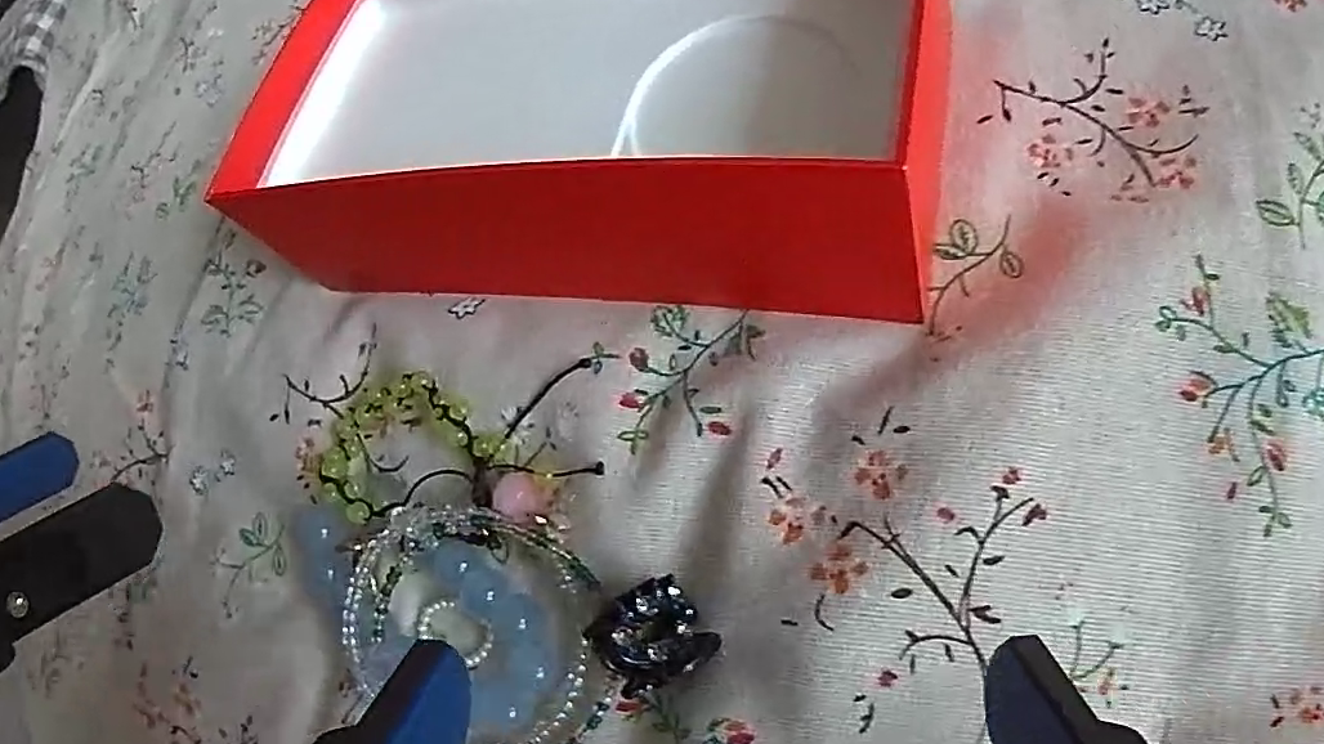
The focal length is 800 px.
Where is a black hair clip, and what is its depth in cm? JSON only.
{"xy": [651, 639], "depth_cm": 15.9}
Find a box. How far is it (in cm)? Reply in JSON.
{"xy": [672, 88], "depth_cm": 16.5}
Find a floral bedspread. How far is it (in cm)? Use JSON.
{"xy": [1323, 384], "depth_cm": 13.4}
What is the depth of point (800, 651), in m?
0.153
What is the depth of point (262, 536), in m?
0.205
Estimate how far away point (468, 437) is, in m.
0.191
